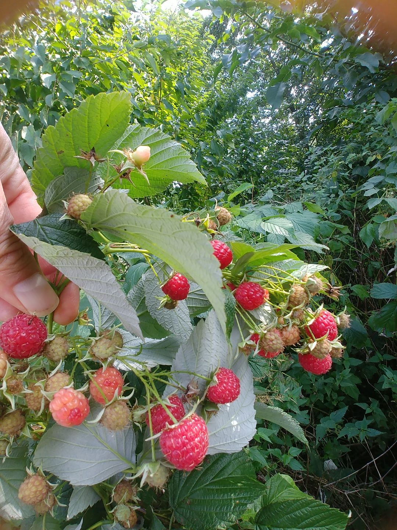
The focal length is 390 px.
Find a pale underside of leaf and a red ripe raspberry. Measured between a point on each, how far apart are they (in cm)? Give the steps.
Pale underside of leaf: pixel (88, 279), depth ≈ 13.9 cm
Red ripe raspberry: pixel (185, 442), depth ≈ 15.0 cm
Offset across the image ≈ 7.2 cm
Depth offset = 15.0 − 13.9 = 1.1 cm
Straight-line distance = √(offset across the image² + depth offset²) = √(7.2² + 1.1²) = 7.3 cm
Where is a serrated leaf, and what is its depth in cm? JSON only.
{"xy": [161, 240], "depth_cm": 13.4}
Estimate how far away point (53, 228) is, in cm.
16.0
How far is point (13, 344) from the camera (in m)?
0.16
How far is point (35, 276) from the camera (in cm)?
20.4
